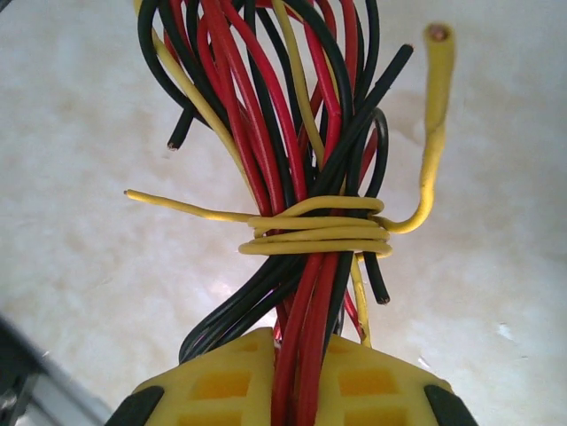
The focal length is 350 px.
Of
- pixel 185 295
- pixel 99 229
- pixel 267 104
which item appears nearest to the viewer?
pixel 267 104

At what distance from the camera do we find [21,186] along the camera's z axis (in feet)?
0.979

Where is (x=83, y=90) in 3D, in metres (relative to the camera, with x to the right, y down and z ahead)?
(-0.160, -0.100, 0.275)

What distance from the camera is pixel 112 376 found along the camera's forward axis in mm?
262

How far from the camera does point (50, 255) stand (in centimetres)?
28.6

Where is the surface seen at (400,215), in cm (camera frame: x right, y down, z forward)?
(6.4, -0.1, 19.3)

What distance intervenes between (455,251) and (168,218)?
0.184 m

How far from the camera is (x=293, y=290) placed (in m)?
0.084

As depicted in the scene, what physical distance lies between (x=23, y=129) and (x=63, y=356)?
0.642 ft

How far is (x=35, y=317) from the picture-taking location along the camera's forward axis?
0.291 metres

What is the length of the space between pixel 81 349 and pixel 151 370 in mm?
69

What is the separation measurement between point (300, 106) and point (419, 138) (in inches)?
4.91

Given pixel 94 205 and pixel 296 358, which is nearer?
pixel 296 358

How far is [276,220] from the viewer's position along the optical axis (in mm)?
81

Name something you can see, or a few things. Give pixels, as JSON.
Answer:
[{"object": "yellow wire", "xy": [314, 232]}, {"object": "cables", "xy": [297, 133]}]

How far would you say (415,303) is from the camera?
0.190 meters

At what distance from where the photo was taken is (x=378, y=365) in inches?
2.81

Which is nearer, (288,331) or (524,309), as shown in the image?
(288,331)
